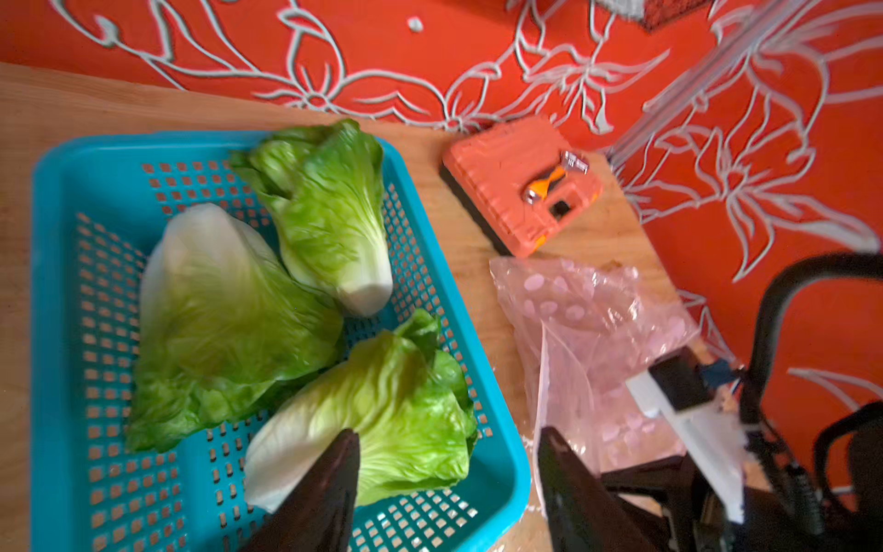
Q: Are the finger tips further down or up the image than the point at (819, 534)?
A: In the image, the finger tips appear further up.
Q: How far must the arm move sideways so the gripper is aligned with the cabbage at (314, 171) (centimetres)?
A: It's 9.4 centimetres left.
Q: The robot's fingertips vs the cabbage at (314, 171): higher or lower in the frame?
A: In the frame, the robot's fingertips appear lower than the cabbage at (314, 171).
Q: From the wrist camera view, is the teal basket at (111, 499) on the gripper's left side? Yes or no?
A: yes
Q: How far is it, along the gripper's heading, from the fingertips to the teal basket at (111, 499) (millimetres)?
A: 39 millimetres along the approach axis.
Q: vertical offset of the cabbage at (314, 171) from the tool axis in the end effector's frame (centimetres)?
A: Shift 4.6 centimetres up.
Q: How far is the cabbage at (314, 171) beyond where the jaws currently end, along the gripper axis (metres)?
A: Approximately 0.163 metres.
